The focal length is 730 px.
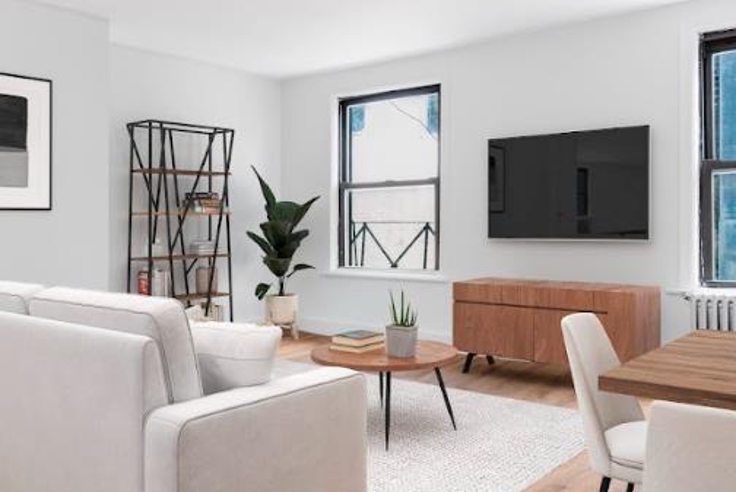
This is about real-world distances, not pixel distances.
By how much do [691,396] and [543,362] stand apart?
3.44 metres

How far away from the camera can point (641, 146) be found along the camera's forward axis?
5.14 metres

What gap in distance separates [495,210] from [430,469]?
2918 millimetres

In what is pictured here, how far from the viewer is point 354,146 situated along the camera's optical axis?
680cm

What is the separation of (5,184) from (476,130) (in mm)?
3533

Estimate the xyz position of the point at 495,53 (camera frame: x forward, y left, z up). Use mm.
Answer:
(5789, -907, 1456)

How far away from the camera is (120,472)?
70.4 inches

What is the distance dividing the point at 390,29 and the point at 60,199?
261 centimetres

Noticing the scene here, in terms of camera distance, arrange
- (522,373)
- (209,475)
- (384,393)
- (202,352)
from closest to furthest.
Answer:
1. (209,475)
2. (202,352)
3. (384,393)
4. (522,373)

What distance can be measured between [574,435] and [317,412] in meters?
2.17

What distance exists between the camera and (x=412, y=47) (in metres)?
5.91

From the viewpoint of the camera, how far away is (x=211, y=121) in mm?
6205

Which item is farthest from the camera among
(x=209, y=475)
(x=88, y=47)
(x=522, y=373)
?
(x=522, y=373)

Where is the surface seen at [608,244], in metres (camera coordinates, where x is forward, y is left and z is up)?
(5.36, -1.55, 0.01)

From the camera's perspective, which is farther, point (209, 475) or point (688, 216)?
point (688, 216)

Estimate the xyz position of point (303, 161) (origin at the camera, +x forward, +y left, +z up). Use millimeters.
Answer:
(6924, 648, 805)

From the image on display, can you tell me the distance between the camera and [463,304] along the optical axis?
531cm

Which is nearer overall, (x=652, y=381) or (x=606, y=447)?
(x=652, y=381)

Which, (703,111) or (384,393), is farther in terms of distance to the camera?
(703,111)

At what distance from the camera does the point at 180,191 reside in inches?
230

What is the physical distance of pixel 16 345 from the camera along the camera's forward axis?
6.80 ft

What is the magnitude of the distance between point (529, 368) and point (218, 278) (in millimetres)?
2534

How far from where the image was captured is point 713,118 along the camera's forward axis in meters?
5.11
